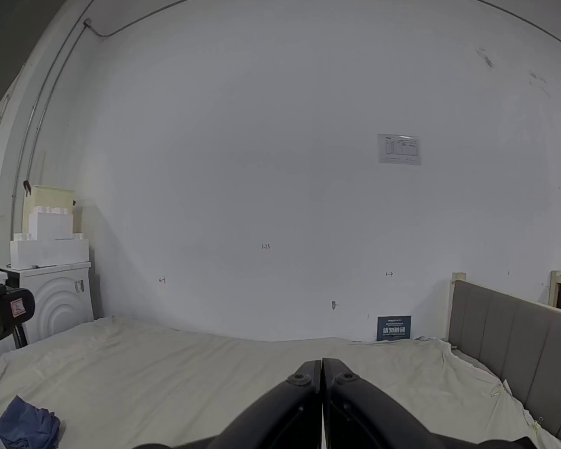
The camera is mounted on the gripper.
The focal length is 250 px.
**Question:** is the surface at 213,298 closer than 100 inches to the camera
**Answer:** Yes.

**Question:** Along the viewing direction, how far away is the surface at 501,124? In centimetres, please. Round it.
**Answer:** 93 centimetres.

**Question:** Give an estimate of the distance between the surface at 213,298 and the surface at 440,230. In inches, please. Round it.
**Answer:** 47 inches.

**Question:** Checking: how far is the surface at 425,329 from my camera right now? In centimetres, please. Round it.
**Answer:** 97 centimetres.

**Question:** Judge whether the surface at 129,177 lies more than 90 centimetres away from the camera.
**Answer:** Yes.

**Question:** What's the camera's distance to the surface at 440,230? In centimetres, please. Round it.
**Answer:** 99 centimetres.

